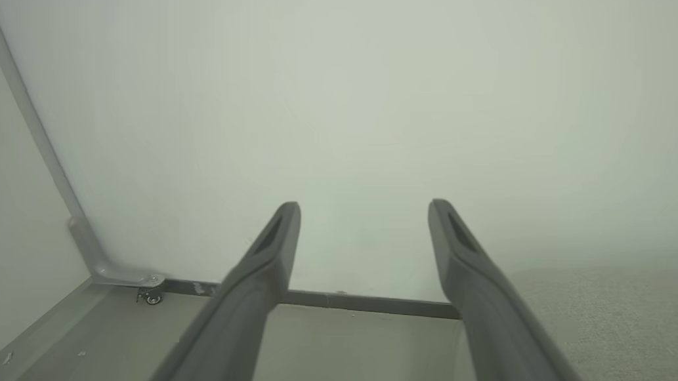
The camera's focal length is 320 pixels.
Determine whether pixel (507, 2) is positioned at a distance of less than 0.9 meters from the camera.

Yes.

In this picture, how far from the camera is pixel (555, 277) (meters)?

About 0.392 meters.

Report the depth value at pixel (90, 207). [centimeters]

About 87.3 centimeters.

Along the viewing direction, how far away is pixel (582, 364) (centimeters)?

About 27.6 centimeters.

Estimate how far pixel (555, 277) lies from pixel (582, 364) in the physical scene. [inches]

About 5.3 inches.

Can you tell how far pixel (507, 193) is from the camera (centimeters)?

About 61.1 centimeters.

